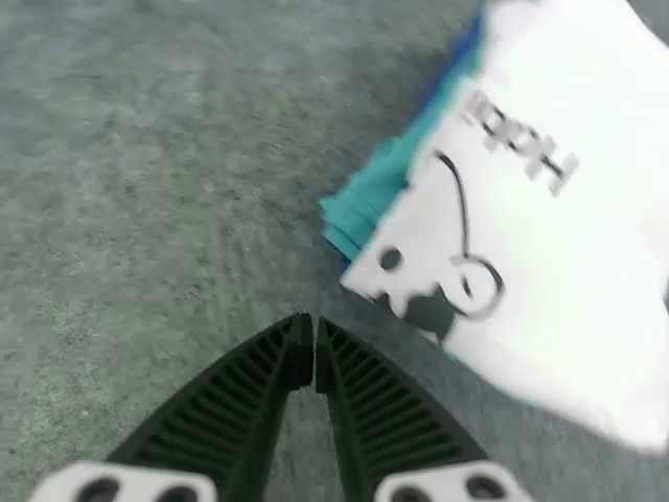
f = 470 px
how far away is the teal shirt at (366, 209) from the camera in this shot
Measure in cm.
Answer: 21.8 cm.
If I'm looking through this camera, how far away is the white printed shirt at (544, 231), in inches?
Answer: 8.1 in.
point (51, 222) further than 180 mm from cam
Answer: Yes.
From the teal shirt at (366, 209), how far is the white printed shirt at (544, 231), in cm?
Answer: 7.8 cm.
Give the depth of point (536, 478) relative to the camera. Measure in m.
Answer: 0.259 m.
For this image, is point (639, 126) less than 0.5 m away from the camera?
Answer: Yes.
